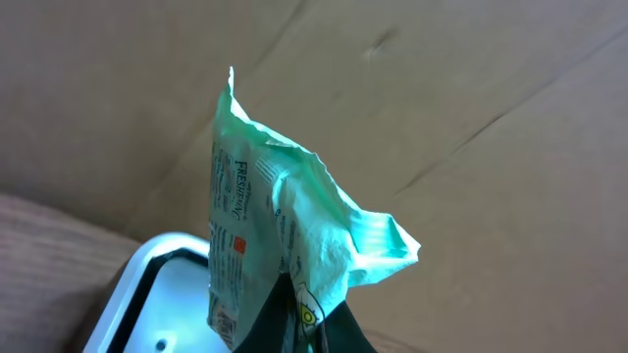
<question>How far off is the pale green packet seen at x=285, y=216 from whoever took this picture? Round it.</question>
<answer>Measured from the camera, the pale green packet seen at x=285, y=216 is 8 centimetres away.</answer>
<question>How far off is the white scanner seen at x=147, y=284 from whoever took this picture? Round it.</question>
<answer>Measured from the camera, the white scanner seen at x=147, y=284 is 14 centimetres away.</answer>
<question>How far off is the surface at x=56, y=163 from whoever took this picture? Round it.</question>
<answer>Measured from the camera, the surface at x=56, y=163 is 20 centimetres away.</answer>
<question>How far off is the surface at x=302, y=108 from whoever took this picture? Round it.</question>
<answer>Measured from the camera, the surface at x=302, y=108 is 19 centimetres away.</answer>
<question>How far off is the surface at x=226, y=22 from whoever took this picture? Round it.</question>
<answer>Measured from the camera, the surface at x=226, y=22 is 16 centimetres away.</answer>
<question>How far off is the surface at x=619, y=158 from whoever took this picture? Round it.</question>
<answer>Measured from the camera, the surface at x=619, y=158 is 23 centimetres away.</answer>
